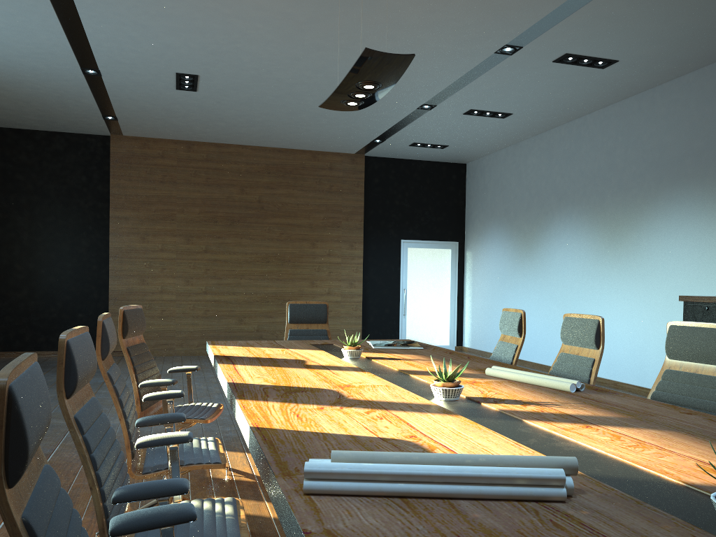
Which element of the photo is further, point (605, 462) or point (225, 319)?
point (225, 319)

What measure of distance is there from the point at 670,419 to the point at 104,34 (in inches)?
240

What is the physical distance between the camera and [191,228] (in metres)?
10.7

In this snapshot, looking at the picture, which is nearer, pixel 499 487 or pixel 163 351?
pixel 499 487

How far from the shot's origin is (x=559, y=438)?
202 centimetres

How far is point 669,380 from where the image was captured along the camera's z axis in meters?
3.27

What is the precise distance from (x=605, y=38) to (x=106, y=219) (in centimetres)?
805

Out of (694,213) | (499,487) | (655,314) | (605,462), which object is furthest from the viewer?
(655,314)

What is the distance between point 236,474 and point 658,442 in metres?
2.90

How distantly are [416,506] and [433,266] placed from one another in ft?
35.8

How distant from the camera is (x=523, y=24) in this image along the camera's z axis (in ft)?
18.8

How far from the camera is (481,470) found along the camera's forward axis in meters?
1.43

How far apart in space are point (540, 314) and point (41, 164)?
8.40 m

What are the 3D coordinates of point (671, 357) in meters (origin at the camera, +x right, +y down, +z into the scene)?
(1.67, 0.32, 3.30)

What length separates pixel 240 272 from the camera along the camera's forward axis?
10959 mm

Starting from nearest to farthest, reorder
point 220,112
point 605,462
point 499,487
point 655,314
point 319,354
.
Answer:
point 499,487, point 605,462, point 319,354, point 655,314, point 220,112

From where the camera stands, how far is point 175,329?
35.0 feet

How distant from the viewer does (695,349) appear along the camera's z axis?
10.4 ft

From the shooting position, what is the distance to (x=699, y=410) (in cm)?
306

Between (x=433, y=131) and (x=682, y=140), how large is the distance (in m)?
3.77

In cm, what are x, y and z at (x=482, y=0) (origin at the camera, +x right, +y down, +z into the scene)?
(105, -252, 525)

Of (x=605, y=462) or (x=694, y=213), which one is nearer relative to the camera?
(x=605, y=462)

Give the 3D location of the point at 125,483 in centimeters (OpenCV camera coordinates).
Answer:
(-84, 68, 225)
